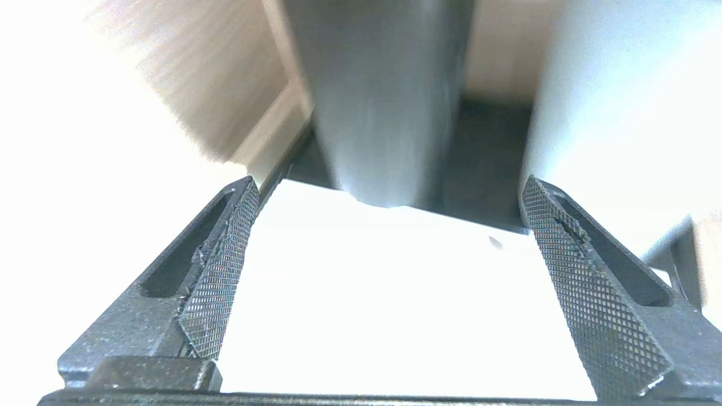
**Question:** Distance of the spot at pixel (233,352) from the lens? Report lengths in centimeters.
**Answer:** 17 cm.

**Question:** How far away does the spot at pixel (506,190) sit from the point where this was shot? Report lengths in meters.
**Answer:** The depth is 0.21 m.

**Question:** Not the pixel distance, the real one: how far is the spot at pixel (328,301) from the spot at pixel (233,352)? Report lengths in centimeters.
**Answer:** Looks like 5 cm.

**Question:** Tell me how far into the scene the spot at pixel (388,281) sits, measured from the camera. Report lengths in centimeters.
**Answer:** Close to 17 cm.

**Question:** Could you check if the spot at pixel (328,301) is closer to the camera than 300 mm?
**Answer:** yes

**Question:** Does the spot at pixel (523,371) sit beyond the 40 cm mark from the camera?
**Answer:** no

